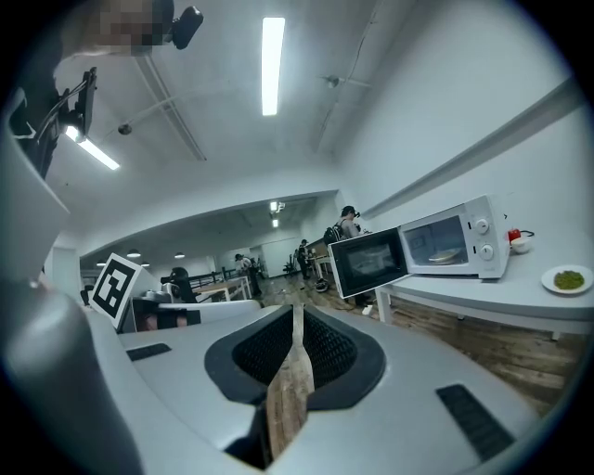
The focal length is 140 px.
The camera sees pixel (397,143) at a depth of 137.2cm.
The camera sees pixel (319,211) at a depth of 428.4cm.
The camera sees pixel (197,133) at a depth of 176.3cm.
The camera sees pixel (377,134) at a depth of 161.8cm.
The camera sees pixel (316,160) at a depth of 284.2cm.
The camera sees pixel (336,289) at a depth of 302.3cm.
